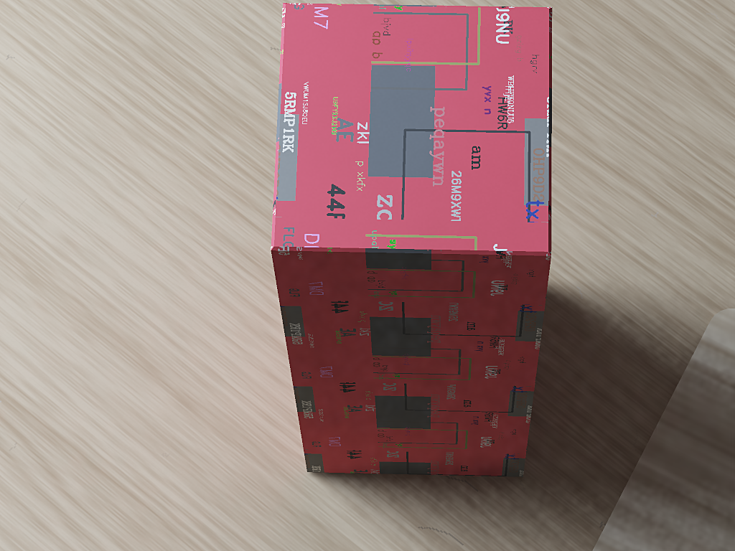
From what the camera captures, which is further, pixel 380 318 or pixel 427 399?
pixel 427 399

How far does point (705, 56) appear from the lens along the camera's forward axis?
843 millimetres

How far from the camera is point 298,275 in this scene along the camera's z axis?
0.625 m

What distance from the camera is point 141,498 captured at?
790 millimetres

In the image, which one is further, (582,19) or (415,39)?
(582,19)

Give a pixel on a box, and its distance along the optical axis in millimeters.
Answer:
[413, 232], 610 millimeters

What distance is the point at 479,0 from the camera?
85.3 cm

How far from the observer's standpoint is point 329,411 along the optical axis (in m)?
0.731

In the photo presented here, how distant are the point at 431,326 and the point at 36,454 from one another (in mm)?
193

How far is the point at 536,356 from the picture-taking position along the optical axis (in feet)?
2.225

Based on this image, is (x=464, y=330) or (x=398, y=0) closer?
(x=464, y=330)

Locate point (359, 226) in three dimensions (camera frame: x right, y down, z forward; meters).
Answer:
(-0.002, -0.012, 0.610)

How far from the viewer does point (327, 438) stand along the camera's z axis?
0.756 m

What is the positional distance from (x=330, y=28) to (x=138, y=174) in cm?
21.5

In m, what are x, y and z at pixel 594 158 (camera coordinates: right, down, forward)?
(0.078, -0.040, 0.830)

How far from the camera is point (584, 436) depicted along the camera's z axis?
0.794m

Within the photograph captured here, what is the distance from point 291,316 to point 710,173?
0.226 m

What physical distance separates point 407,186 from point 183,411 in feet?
0.692
